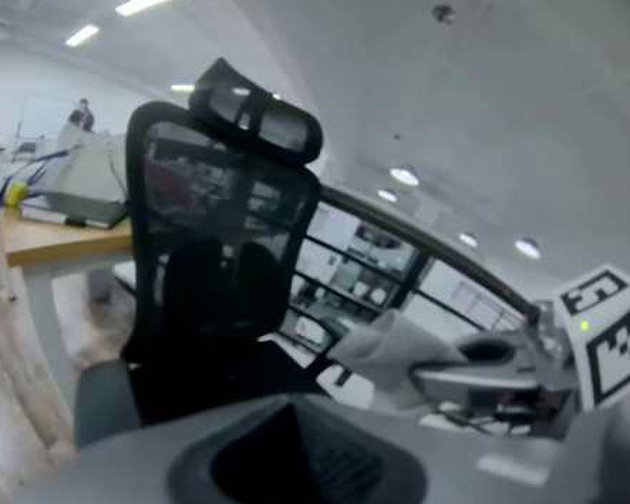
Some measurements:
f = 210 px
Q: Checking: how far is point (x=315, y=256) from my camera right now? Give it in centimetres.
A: About 555.3 cm.
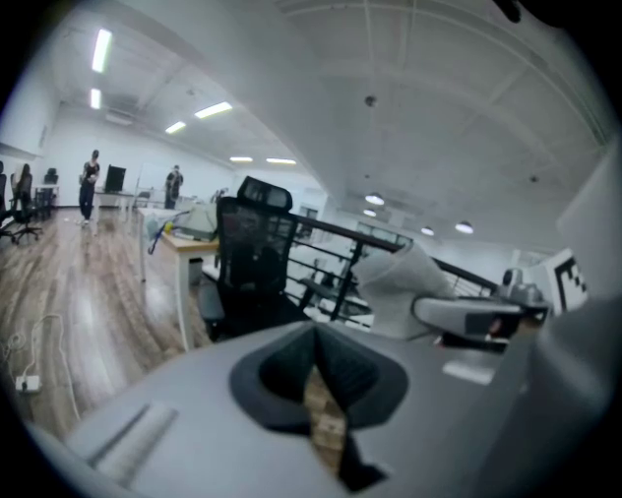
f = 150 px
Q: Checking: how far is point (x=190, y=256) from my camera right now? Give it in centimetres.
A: About 58.8 cm.
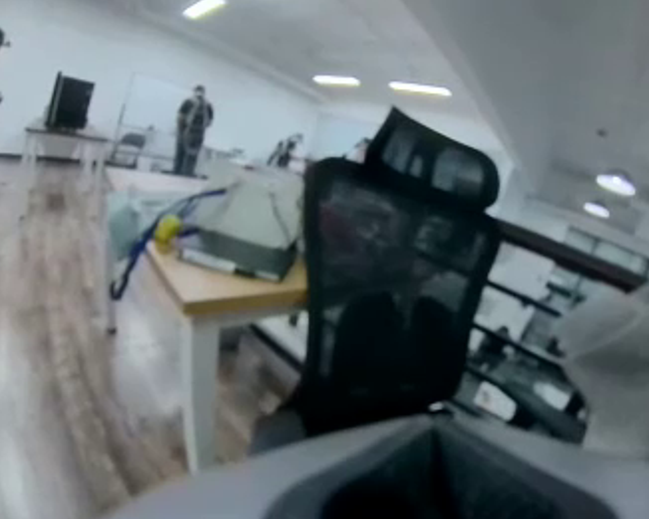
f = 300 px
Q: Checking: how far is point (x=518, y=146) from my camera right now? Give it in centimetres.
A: About 342.9 cm.
